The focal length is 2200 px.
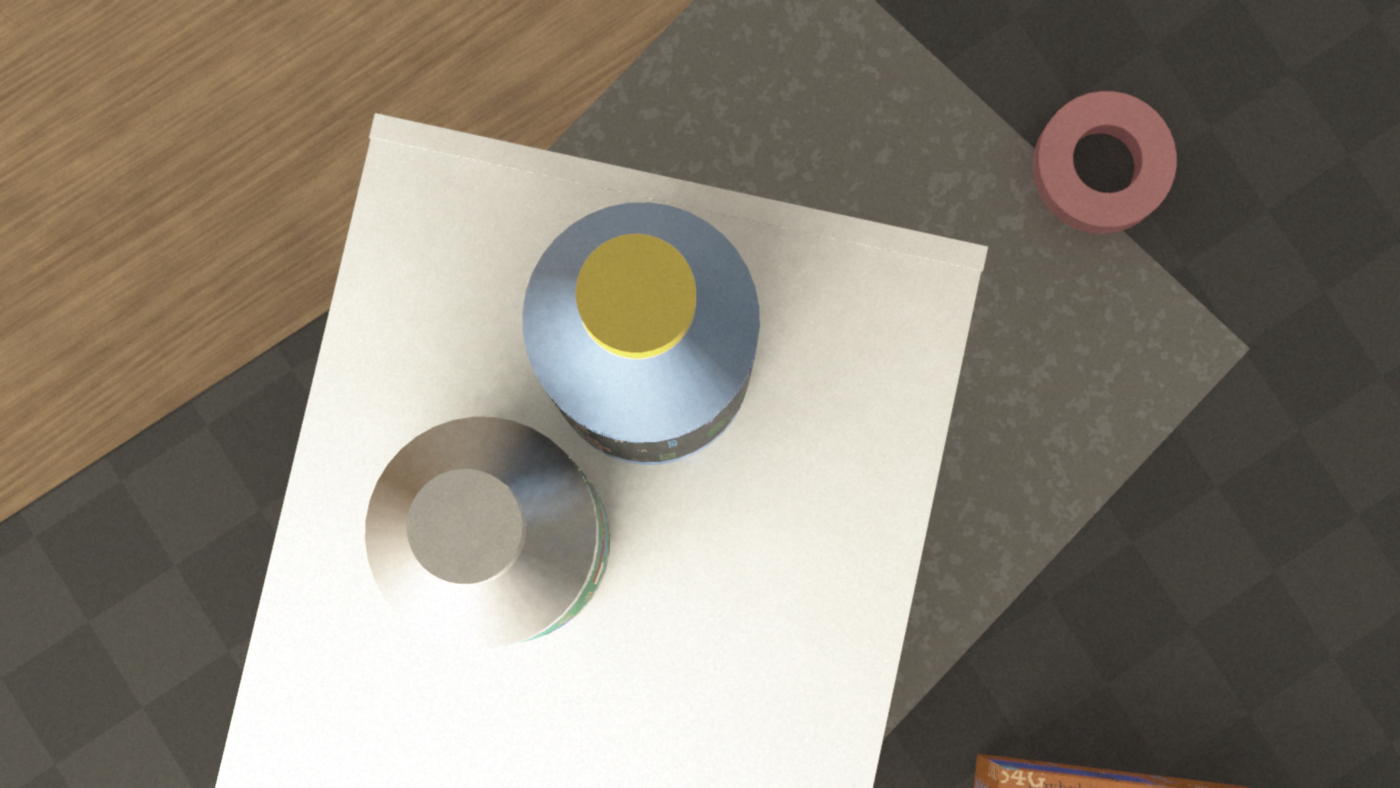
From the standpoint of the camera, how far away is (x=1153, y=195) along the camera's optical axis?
100.3cm

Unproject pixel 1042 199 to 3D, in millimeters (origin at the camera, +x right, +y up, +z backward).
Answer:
(159, 90, -1021)

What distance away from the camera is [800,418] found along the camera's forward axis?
0.71 metres

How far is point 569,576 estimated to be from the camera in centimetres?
60.3

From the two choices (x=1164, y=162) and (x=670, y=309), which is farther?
(x=1164, y=162)

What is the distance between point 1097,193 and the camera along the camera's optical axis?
3.290 feet

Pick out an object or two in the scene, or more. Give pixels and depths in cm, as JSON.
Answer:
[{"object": "bottle", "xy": [486, 534], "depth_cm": 56.8}]

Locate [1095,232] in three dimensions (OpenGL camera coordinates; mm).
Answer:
(183, 75, -1018)

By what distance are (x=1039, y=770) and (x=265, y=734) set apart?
1.192 feet

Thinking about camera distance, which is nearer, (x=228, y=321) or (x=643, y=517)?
(x=643, y=517)

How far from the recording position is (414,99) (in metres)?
1.81

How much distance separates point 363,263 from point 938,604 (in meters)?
0.39

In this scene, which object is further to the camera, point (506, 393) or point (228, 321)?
point (228, 321)

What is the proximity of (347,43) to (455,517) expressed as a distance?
130.8 centimetres

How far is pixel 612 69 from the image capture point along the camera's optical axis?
5.950 feet

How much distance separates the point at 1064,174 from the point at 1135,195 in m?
0.03

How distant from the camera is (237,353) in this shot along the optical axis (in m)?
1.79

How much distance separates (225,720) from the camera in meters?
1.00
